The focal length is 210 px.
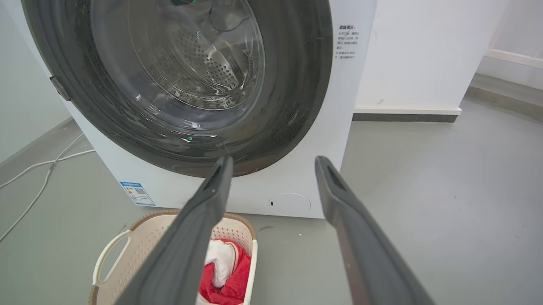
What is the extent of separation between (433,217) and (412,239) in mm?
113

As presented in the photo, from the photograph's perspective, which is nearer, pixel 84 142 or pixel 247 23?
pixel 247 23

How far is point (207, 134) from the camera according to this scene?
1.438 ft

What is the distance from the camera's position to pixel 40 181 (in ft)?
2.805

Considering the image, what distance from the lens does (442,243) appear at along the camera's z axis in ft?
1.811

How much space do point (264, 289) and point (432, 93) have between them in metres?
1.036

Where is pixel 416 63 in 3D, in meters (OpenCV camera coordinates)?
(0.605, -0.358, 0.848)

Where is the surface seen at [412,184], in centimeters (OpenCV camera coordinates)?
(48.9, 11.9, 71.3)

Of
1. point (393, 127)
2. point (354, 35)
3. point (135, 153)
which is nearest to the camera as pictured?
point (354, 35)

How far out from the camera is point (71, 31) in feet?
1.086

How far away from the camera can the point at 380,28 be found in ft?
2.573

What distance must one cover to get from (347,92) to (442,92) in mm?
854

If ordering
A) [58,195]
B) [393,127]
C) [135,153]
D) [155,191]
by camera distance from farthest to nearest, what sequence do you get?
[393,127] → [58,195] → [155,191] → [135,153]

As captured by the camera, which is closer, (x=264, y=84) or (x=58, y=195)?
(x=264, y=84)

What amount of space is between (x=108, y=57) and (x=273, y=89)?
12.27 inches

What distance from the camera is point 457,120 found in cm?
99.1

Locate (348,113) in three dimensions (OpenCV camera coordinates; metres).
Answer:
(0.143, -0.067, 0.381)

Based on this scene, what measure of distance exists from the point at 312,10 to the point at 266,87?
5.14 inches

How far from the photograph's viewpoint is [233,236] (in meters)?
0.517

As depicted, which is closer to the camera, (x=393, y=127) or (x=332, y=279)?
(x=332, y=279)

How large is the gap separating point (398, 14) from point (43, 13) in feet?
3.207

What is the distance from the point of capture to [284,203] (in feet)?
1.904

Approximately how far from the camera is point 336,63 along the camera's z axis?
33.2 centimetres
